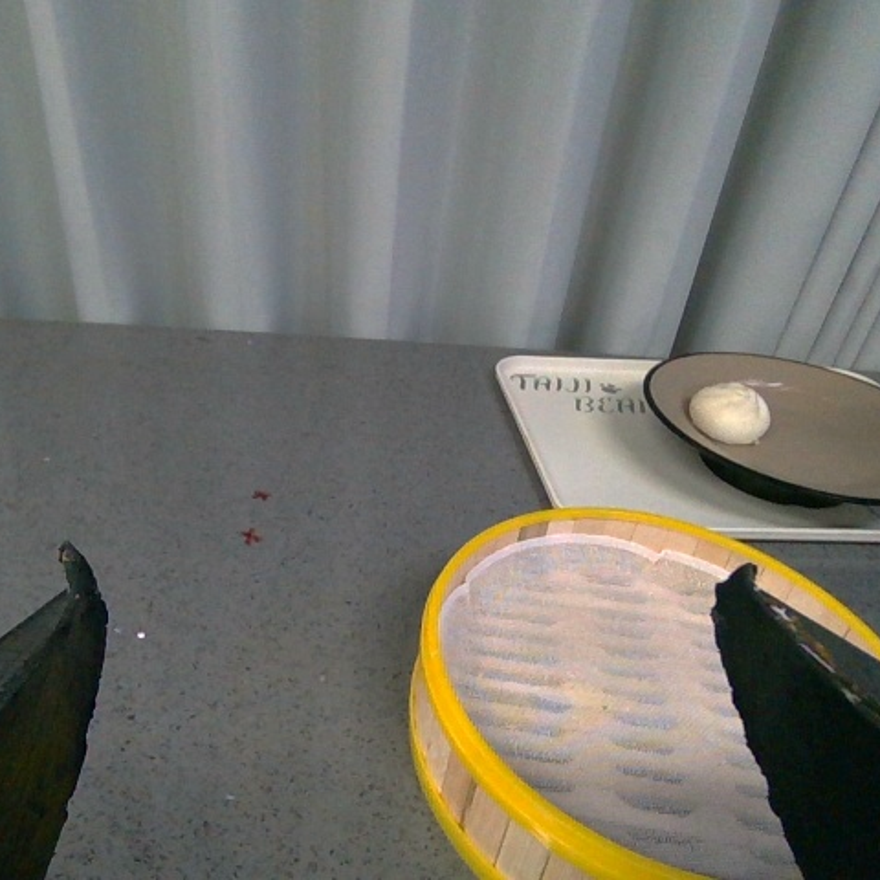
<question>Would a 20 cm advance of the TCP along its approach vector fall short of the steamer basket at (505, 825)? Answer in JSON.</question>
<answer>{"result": false}</answer>
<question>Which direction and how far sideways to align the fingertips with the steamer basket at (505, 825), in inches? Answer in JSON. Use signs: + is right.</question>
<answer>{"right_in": 2.1}</answer>
